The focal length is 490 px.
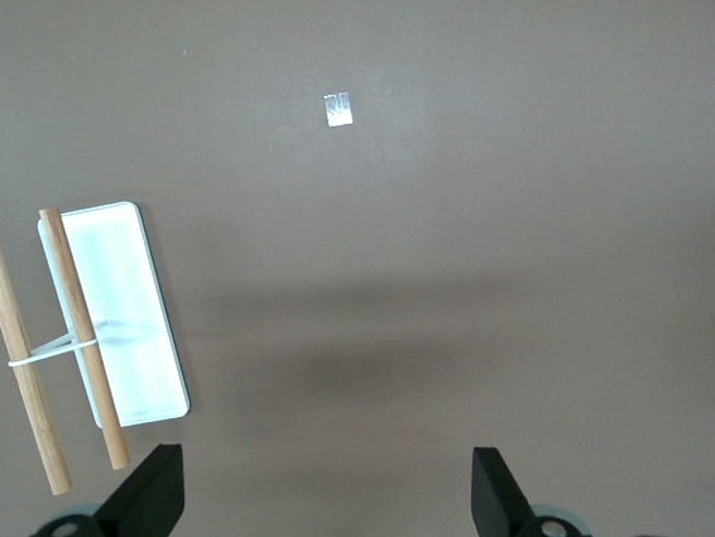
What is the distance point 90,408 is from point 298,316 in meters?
0.263

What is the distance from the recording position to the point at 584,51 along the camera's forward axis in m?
0.478

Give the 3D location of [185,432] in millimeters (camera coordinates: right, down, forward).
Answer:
(-196, 187, 554)

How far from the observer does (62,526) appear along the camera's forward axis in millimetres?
103

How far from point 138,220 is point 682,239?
57.0cm

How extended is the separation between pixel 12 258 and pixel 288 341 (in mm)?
310

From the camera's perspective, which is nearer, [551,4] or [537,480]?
[551,4]

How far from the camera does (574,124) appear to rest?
1.609 ft

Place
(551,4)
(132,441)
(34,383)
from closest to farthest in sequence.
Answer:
(34,383)
(551,4)
(132,441)

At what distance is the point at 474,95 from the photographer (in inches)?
19.18

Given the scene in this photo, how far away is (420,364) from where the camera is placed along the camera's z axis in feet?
1.759

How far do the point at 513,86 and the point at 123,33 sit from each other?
390 millimetres

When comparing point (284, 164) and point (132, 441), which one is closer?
point (284, 164)

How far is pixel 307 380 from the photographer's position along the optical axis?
0.541 meters

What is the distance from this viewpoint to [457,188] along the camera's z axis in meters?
0.503

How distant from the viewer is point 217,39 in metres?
0.482

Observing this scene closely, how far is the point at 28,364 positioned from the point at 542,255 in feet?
1.598

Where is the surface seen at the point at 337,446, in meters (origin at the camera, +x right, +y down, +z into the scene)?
(-0.022, 0.202, 0.554)

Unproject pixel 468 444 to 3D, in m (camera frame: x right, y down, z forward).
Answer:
(0.125, 0.199, 0.552)

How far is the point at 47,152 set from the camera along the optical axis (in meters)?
0.503

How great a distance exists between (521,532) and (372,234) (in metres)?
0.418

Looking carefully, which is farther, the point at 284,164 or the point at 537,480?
the point at 537,480

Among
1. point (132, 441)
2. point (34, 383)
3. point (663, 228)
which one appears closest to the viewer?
point (34, 383)
